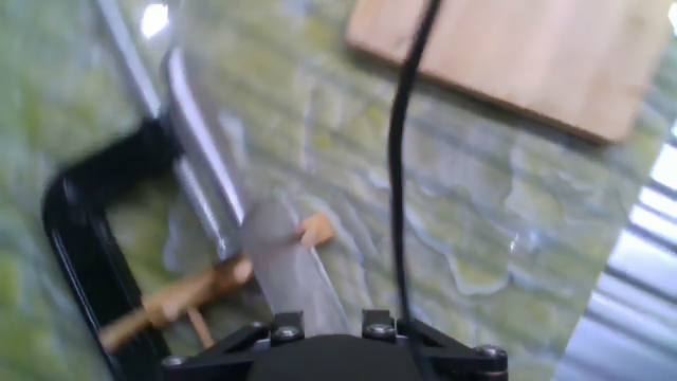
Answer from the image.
sensor-to-spot at pixel (140, 59) distance:
40 centimetres
sensor-to-spot at pixel (37, 25) distance:
40 centimetres
sensor-to-spot at pixel (112, 109) distance:
40 centimetres
sensor-to-spot at pixel (492, 168) distance:
39 centimetres
sensor-to-spot at pixel (418, 305) distance:
39 centimetres
sensor-to-spot at pixel (365, 97) distance:
39 centimetres
straight-line distance the spot at pixel (112, 109) to the spot at pixel (140, 59):
5 centimetres
distance from camera to the spot at pixel (607, 121):
37 centimetres
